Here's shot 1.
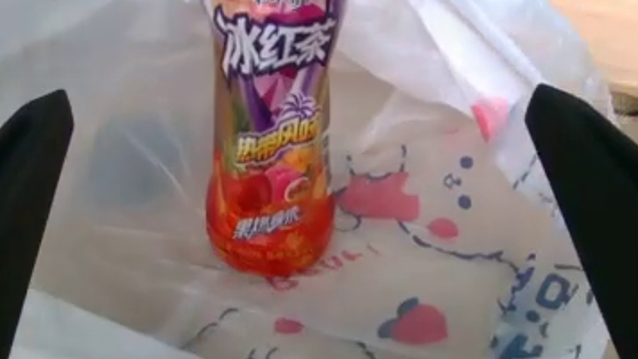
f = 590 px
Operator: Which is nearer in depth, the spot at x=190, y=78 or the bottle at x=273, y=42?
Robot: Pretty sure it's the bottle at x=273, y=42.
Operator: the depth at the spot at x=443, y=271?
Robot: Its depth is about 304 millimeters.
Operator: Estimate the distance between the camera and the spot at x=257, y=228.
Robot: 275 millimeters or so.
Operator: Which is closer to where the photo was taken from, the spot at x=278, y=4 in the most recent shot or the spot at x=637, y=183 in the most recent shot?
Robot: The spot at x=637, y=183 in the most recent shot.
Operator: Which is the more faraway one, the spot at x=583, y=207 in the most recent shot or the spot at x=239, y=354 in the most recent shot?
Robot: The spot at x=239, y=354 in the most recent shot is further away.
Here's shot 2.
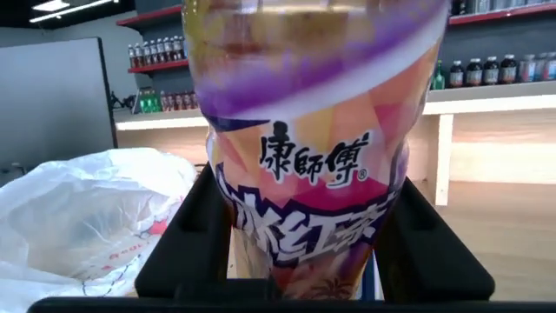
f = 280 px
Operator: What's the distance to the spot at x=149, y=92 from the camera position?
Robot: Depth: 2108 millimeters.
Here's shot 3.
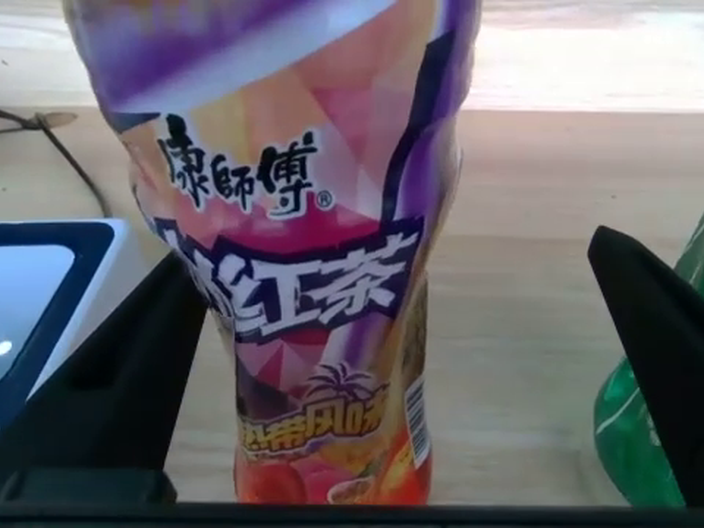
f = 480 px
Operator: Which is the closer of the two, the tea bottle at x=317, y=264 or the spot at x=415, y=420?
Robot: The tea bottle at x=317, y=264, by the look of it.
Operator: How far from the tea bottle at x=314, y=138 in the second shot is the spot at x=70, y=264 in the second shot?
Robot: It comes to 552 millimeters.
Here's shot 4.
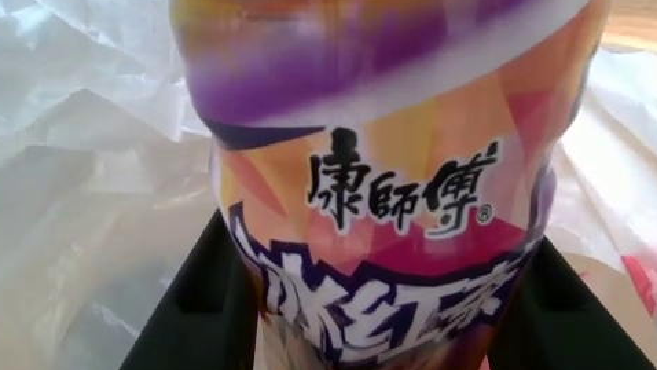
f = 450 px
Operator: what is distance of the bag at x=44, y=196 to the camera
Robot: Around 112 millimeters.
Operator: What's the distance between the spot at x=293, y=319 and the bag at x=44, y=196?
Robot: It comes to 75 millimeters.
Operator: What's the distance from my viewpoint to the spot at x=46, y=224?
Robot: 118 millimeters, roughly.
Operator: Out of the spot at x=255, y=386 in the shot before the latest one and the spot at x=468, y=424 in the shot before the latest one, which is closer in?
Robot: The spot at x=255, y=386 in the shot before the latest one sits closer.
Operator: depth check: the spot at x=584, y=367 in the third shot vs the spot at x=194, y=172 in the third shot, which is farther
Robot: The spot at x=584, y=367 in the third shot.
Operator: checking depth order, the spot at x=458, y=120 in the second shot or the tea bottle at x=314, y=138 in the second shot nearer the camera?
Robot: Looks like the tea bottle at x=314, y=138 in the second shot.
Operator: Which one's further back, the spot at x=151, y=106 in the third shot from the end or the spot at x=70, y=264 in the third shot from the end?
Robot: the spot at x=151, y=106 in the third shot from the end
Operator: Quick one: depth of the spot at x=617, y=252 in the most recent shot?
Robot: 161 millimeters.
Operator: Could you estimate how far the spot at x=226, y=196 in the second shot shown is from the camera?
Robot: It's 84 millimeters away.
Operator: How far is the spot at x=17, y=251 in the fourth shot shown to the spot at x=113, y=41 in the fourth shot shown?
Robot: ~62 millimeters
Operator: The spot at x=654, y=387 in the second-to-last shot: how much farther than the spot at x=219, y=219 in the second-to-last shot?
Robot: I'd say 24 millimeters.
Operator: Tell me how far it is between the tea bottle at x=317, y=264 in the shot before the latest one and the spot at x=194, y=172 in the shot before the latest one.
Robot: Somewhere around 21 millimeters.
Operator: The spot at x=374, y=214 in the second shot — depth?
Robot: The spot at x=374, y=214 in the second shot sits about 79 millimeters away.
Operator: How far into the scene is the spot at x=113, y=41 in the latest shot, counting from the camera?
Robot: The spot at x=113, y=41 in the latest shot sits about 96 millimeters away.
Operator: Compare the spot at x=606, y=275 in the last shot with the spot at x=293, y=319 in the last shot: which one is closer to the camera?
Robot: The spot at x=293, y=319 in the last shot is nearer the lens.
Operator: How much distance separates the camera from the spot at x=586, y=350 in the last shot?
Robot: Close to 73 millimeters.
